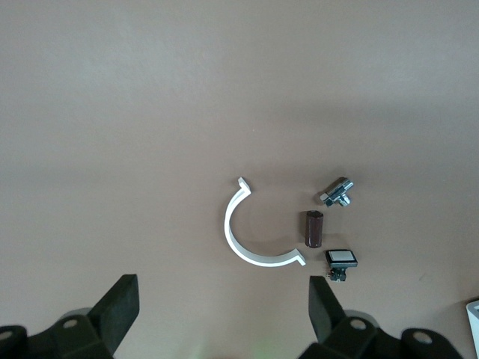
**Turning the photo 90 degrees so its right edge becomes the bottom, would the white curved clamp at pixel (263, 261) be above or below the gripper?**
below

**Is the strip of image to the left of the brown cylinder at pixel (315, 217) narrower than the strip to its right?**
no

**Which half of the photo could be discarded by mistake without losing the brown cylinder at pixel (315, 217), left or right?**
left

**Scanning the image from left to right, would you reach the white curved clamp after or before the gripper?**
after

